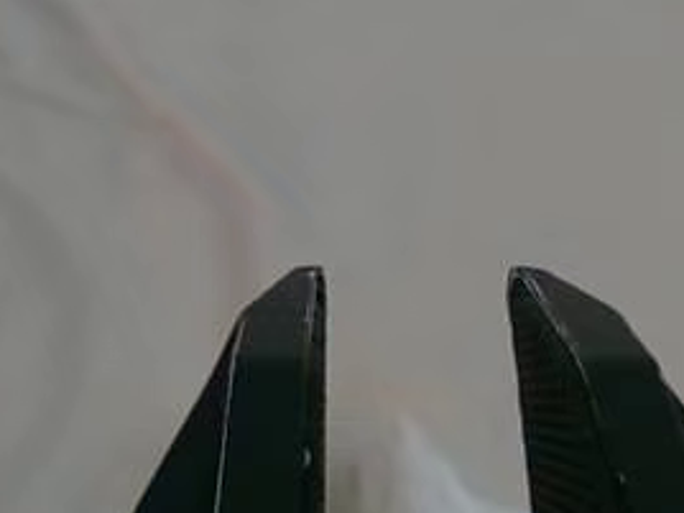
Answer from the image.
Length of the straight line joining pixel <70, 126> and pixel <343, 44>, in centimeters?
11.7 centimeters
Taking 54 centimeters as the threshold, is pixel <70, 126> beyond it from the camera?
no
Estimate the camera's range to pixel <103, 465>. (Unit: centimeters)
35.2 centimeters
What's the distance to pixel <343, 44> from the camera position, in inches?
17.0 inches
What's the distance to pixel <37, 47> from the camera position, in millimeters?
437 millimeters
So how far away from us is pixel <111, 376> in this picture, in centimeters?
36.7 centimeters
